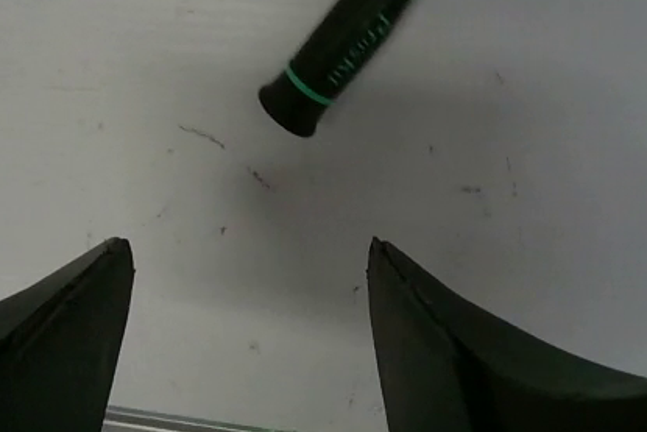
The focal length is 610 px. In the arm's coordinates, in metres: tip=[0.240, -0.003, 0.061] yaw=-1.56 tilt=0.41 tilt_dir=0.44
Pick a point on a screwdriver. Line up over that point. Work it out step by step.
Screwdriver: pixel (362, 19)
Where the gripper would land: (283, 161)
Gap right in the image ≈ 0.022 m
Gap up in the image ≈ 0.049 m
Image right, in the arm's axes = (cos(yaw), sin(yaw)) = (cos(-1.56), sin(-1.56)) = (0.011, -1.000)
Image up, in the arm's axes = (-sin(yaw), cos(yaw)) = (1.000, 0.011)
Move = gap right · image right + gap up · image up = 0.022 · (0.011, -1.000) + 0.049 · (1.000, 0.011) = (0.049, -0.021) m
Goal = tip + move = (0.240, -0.003) + (0.049, -0.021) = (0.289, -0.024) m
Distance to move = √(0.049² + (-0.021)²) = 0.053 m
Lined up already (within 0.02 m)? 0.053 ≥ 0.02, so no
